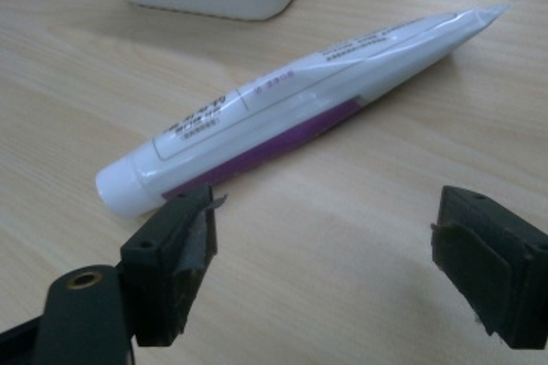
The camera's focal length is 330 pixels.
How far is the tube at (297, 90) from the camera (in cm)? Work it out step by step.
Actual size ≈ 3.5 cm
Edges: (285, 66), (319, 134)
Size in pixels = √((319 - 285)² + (134 - 66)²) = 76 px
Distance from the camera = focal length × actual size / size in pixels = 330 × 3.5 / 76 = 15.2 cm
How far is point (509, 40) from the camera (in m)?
0.174
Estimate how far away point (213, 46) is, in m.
0.216
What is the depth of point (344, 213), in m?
0.149
